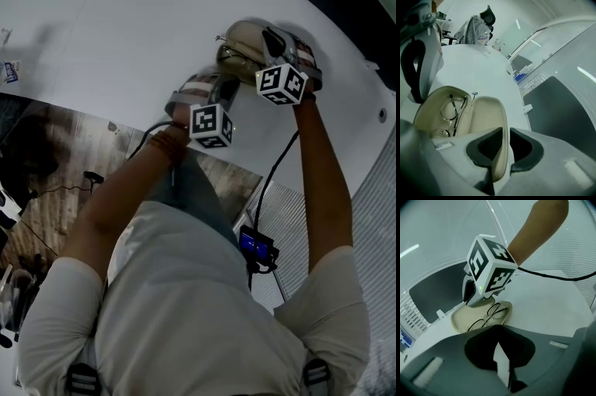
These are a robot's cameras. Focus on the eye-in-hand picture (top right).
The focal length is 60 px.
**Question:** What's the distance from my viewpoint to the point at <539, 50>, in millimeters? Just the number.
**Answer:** 464

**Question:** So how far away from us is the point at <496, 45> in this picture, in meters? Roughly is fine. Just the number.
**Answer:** 0.98

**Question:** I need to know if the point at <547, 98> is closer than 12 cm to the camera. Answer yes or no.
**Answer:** No.

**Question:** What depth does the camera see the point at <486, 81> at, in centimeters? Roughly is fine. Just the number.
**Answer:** 28

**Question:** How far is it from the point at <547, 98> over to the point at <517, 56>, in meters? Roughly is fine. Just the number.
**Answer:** 1.11

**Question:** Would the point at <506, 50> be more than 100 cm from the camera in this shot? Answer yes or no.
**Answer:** Yes.

